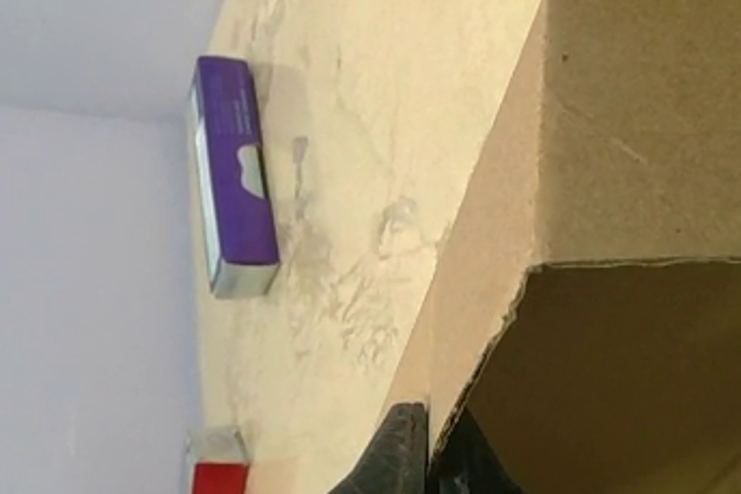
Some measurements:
Input: I'd like the distance from the camera to the paper box near 718,180. I need it in centimeters. Answer in JSON.
Output: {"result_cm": 8.5}
Input: Before I do anything, I need to know how wide the small purple packet is. I need it in centimeters. Answer in JSON.
Output: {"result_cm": 4.6}
Input: Straight-line distance, the paper box near 718,180 to the small purple packet near 240,247? I need it in centimeters. Answer in JSON.
Output: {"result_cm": 52.8}
